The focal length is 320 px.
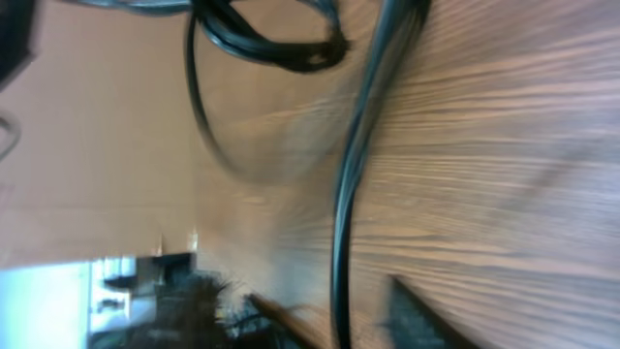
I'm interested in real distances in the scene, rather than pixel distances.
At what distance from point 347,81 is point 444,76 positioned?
143 millimetres

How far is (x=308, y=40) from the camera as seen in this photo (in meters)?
0.501

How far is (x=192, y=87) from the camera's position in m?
0.937

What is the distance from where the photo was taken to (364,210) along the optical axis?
0.393m

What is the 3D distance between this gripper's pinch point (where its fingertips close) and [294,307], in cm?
46.4

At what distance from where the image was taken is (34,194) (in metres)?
0.731

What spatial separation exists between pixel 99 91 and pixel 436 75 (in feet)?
2.711

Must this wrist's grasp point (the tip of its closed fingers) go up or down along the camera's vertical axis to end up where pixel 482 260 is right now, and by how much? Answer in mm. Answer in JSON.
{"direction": "down", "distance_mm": 42}

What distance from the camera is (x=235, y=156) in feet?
2.391

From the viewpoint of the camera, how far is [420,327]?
70 millimetres

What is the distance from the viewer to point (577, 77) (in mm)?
224

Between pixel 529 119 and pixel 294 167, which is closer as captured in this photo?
pixel 529 119

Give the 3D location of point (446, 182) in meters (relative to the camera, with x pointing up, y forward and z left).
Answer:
(-0.010, 0.305, -0.135)

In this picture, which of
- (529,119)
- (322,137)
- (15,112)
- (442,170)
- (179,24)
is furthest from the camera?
(179,24)

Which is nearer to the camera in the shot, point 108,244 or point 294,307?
point 294,307

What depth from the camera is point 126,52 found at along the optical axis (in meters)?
0.828

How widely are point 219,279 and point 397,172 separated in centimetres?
61.3

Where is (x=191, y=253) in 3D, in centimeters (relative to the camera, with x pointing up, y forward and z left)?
(-25.6, 99.7, 36.9)

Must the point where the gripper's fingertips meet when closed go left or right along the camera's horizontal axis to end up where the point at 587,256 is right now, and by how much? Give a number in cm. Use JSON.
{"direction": "right", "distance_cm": 19.6}

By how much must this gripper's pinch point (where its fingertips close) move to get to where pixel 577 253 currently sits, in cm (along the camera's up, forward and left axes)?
(-2.3, 12.7, -19.3)

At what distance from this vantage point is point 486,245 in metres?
0.273

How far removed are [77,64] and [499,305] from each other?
3.172 ft

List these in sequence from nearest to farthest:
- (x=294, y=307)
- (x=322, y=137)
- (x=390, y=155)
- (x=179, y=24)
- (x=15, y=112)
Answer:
(x=390, y=155) < (x=322, y=137) < (x=294, y=307) < (x=15, y=112) < (x=179, y=24)

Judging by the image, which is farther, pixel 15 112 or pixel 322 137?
pixel 15 112

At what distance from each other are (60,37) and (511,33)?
931mm

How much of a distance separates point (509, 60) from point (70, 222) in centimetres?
94.1

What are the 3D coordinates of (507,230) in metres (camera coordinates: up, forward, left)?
(-0.048, 0.260, -0.166)
